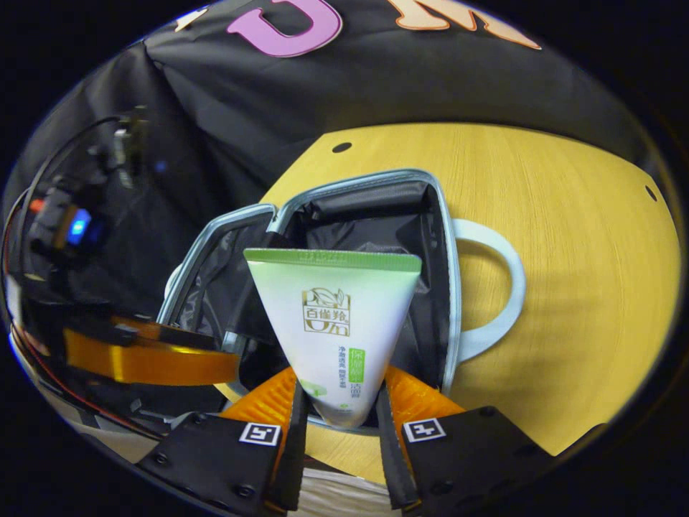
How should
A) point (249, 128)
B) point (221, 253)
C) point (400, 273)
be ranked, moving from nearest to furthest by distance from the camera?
1. point (400, 273)
2. point (221, 253)
3. point (249, 128)

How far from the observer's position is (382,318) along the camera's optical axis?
0.073 meters

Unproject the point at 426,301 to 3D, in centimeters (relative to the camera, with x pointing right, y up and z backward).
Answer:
(8.4, -4.9, -22.1)

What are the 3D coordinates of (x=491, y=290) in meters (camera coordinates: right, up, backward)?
(0.172, -0.040, -0.228)

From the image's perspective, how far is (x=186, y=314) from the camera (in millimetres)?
359

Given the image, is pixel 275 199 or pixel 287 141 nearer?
pixel 275 199

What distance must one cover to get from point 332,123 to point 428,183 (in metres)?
0.475

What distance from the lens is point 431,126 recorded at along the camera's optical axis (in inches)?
18.93

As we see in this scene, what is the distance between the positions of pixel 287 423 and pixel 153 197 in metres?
0.850

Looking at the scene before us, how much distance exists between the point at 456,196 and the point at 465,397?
0.321 metres

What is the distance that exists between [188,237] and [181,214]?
3.88 inches

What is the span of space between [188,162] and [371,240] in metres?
0.757

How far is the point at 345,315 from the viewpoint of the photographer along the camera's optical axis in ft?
0.240

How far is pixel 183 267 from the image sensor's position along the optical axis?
0.385 m

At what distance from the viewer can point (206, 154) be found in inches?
26.45

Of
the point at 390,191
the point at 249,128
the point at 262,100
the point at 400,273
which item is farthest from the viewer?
the point at 249,128

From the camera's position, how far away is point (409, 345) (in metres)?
0.205

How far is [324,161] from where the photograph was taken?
0.546m

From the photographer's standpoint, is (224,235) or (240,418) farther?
(224,235)

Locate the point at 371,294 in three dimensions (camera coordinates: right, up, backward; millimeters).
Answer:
(8, -12, -69)

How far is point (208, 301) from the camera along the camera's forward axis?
34.7cm
